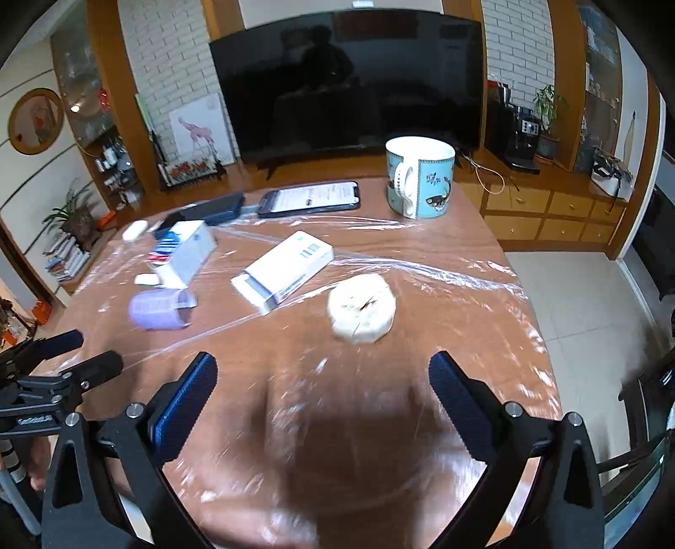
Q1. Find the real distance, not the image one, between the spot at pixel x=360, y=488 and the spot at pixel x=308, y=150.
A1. 51.4 in

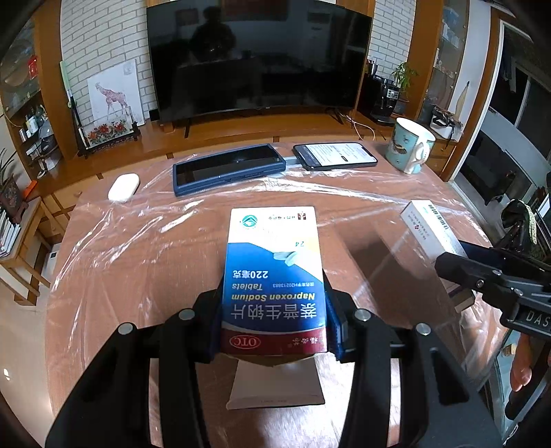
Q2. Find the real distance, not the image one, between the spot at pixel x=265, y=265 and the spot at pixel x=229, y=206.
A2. 6.7 in

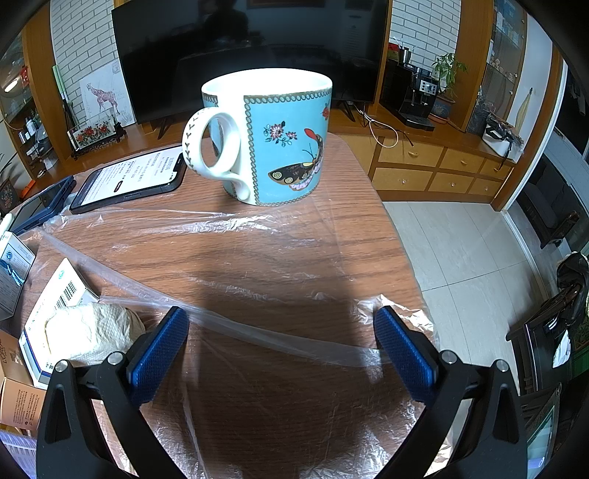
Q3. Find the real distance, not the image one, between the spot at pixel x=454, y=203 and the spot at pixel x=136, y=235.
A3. 74.1 in

